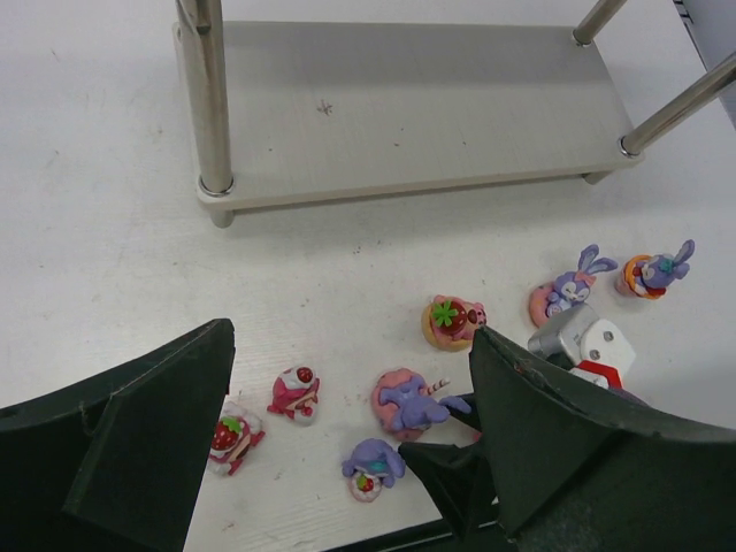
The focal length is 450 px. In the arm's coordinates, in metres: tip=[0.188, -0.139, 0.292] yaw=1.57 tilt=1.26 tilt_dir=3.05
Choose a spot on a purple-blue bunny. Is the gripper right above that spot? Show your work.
Purple-blue bunny: at (374, 459)
Where the gripper would land: (289, 400)
Error right in the picture ≈ 0.071 m
Error up in the picture ≈ -0.043 m
Picture right, in the arm's axes = (cos(yaw), sin(yaw)) = (cos(1.57), sin(1.57)) = (0.001, 1.000)
Picture up, in the arm's axes = (-sin(yaw), cos(yaw)) = (-1.000, 0.001)
Move = error right × picture right + error up × picture up = 0.071 × (0.001, 1.000) + (-0.043) × (-1.000, 0.001) = (0.043, 0.071) m
Target = tip + move = (0.188, -0.139) + (0.043, 0.071) = (0.231, -0.068) m
Length of the move = √(0.043² + 0.071²) = 0.083 m
Lined up (within 0.02 m)? 0.083 ≥ 0.02, so no
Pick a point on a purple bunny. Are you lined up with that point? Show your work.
Purple bunny: at (570, 290)
Where the gripper would land: (289, 400)
Error right in the picture ≈ 0.280 m
Error up in the picture ≈ 0.120 m
Picture right, in the arm's axes = (cos(yaw), sin(yaw)) = (cos(1.57), sin(1.57)) = (0.001, 1.000)
Picture up, in the arm's axes = (-sin(yaw), cos(yaw)) = (-1.000, 0.001)
Move = error right × picture right + error up × picture up = 0.280 × (0.001, 1.000) + 0.120 × (-1.000, 0.001) = (-0.120, 0.280) m
Target = tip + move = (0.188, -0.139) + (-0.120, 0.280) = (0.068, 0.141) m
Length of the move = √((-0.120)² + 0.280²) = 0.305 m
Lined up (within 0.02 m)? 0.305 ≥ 0.02, so no
